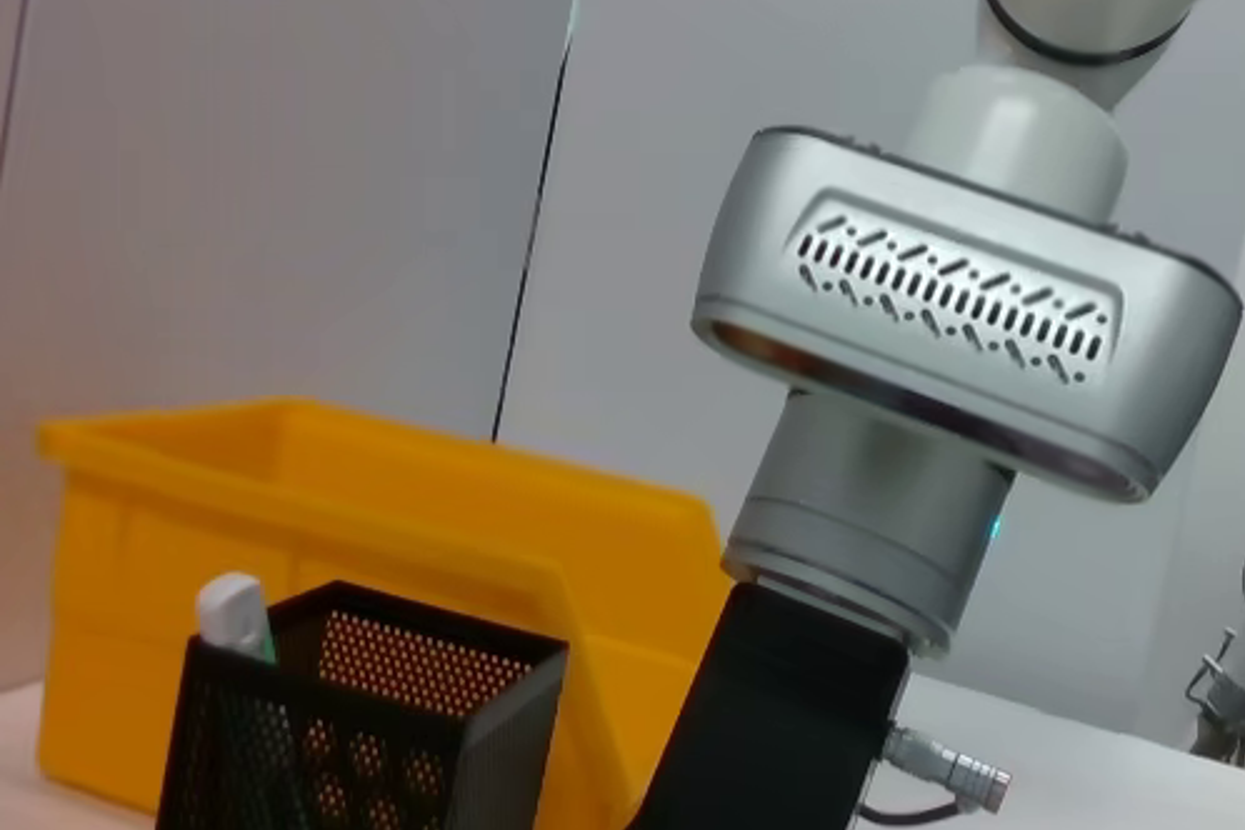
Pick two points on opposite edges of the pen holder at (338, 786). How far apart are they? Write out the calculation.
Physical size ≈ 9.4 cm
Edge pixels: (166, 752), (533, 818)
Size in pixels = √((533 − 166)² + (818 − 752)²) = 373 px
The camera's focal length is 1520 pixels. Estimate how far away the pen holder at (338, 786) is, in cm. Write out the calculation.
Distance = focal length × physical size ÷ size in pixels = 1520 × 9.4 ÷ 373 = 38.3 cm
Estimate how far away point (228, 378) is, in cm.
66.5
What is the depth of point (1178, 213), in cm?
83.3
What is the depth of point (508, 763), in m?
0.380
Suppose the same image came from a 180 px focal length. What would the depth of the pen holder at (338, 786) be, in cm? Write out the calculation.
Distance = focal length × physical size ÷ size in pixels = 180 × 9.4 ÷ 373 = 4.5 cm
